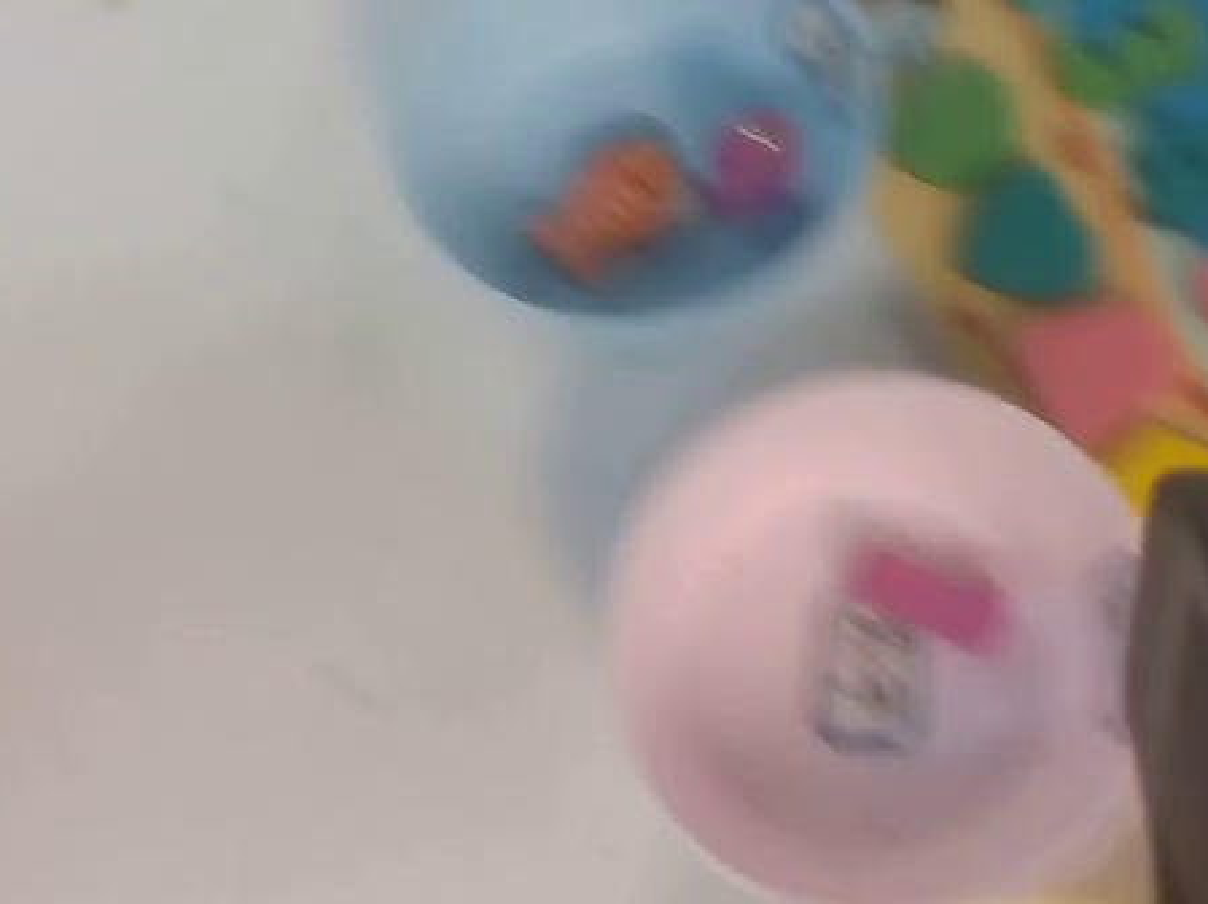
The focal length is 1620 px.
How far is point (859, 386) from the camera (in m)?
0.389
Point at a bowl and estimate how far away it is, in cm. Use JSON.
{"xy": [445, 71], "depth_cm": 43.4}
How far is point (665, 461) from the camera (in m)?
0.415
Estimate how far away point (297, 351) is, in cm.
43.5
